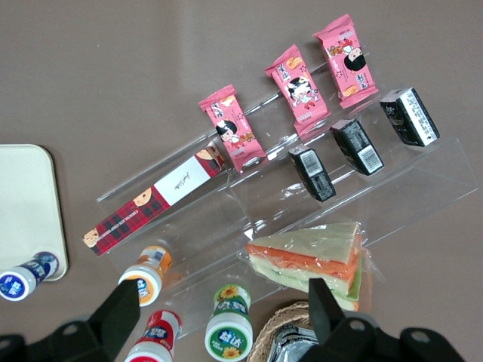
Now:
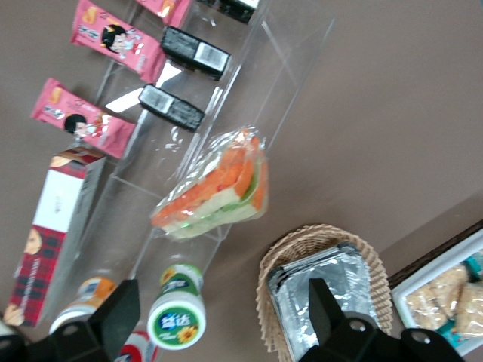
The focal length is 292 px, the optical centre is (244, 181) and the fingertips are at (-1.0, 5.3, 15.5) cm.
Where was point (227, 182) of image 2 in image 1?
[344, 275]
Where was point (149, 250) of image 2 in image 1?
[224, 261]
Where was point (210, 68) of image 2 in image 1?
[364, 166]
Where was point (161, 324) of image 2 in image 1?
[219, 335]
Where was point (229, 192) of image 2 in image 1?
[342, 284]
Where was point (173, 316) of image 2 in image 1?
[232, 335]
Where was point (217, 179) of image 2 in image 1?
[340, 269]
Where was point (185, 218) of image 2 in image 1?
[282, 267]
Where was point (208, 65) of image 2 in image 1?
[364, 163]
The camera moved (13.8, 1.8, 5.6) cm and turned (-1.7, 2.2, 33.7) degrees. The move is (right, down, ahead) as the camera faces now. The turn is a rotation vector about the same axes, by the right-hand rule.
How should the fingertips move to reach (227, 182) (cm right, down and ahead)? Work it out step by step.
Same point in image 1: (344, 275)
Lens distortion: small
Without the rotation = (344, 275) rotated by (1.7, -2.2, -33.7) degrees = (364, 198)
Disparity in x = 364 − 227 = 137 px
Pixels from centre = 364 − 244 = 120 px
Depth = (focal length × move right − pixels from centre × move ahead) / disparity = (292 × 13.8 − 120 × 5.6) / 137 = (4029.6 − 672) / 137 = 3357.6 / 137 = 24.5 cm
Right of the camera = (x − centre x) × depth / focal length = (227 − 244) × 24.5 / 292 = -1.4 cm
Down from the camera = (y − centre y) × depth / focal length = (182 − 181) × 24.5 / 292 = 0.1 cm
From the fingertips = (right, down, depth) − fingertips = (-1.4, 0.1, 24.5) − (-1.0, 5.3, 15.5) = (-0.4, -5.2, 9.0) cm
Would the fingertips close on that exact spot? no
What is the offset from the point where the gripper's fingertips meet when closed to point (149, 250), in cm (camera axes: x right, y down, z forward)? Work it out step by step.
Same point in image 1: (224, 261)
Lens distortion: small
Without the rotation = (224, 261) rotated by (1.7, -2.2, -33.7) degrees = (259, 253)
Disparity in x = 259 − 149 = 110 px
Pixels from centre = 259 − 244 = 15 px
Depth = (focal length × move right − pixels from centre × move ahead) / disparity = (292 × 13.8 − 15 × 5.6) / 110 = (4029.6 − 84) / 110 = 3945.6 / 110 = 35.9 cm
Right of the camera ≈ -11.9 cm
Down from the camera ≈ 8.6 cm
From the fingertips = (right, down, depth) − fingertips = (-11.9, 8.6, 35.9) − (-1.0, 5.3, 15.5) = (-10.9, 3.3, 20.4) cm
Would the fingertips close on that exact spot? no
